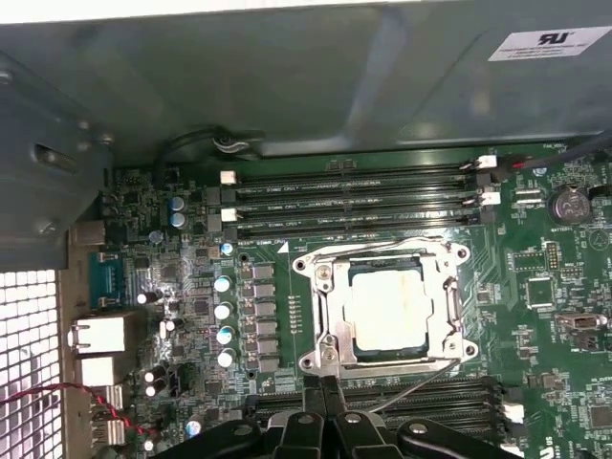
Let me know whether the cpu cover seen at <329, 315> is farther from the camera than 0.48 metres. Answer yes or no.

no

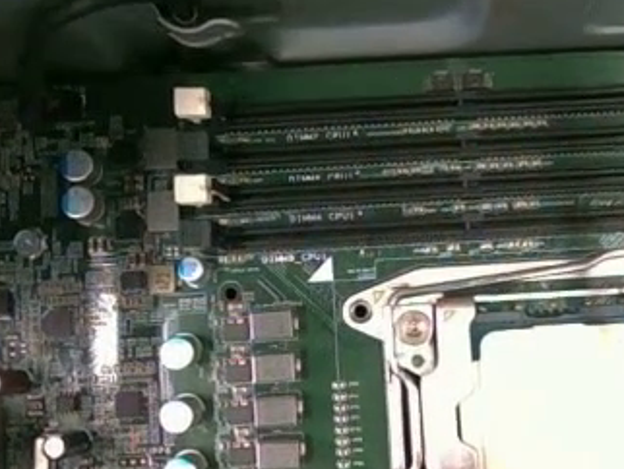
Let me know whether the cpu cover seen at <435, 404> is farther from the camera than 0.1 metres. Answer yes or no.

yes

